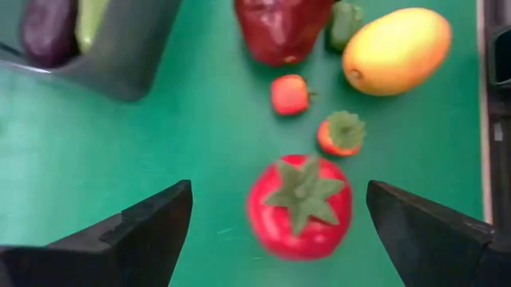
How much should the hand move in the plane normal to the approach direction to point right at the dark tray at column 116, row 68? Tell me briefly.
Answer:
It's 4.2 inches left and 1.8 inches up.
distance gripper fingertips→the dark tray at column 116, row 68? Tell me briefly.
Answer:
The gap is 5.7 inches.
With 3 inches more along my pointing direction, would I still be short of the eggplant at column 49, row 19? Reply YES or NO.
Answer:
YES.
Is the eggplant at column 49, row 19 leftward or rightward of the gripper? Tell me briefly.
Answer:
From what I can see, left.
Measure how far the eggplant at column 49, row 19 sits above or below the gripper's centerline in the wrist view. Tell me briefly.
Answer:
You need 3.1 inches up.
